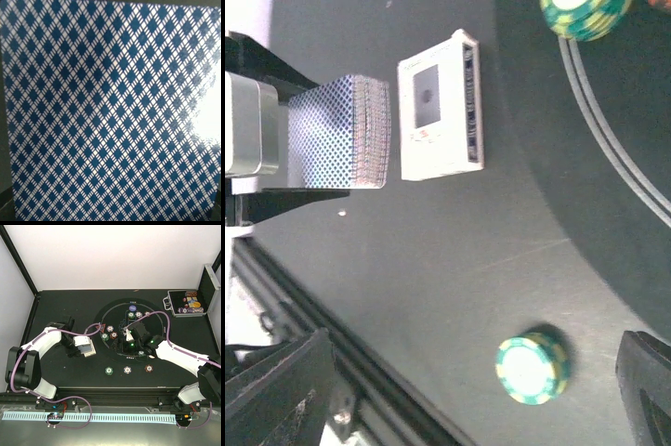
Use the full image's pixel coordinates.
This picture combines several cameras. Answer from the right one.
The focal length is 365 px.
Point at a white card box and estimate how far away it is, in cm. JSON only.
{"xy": [441, 116], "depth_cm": 24.9}
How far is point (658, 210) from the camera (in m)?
0.177
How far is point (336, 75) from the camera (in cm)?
37.7
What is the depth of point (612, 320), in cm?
19.6
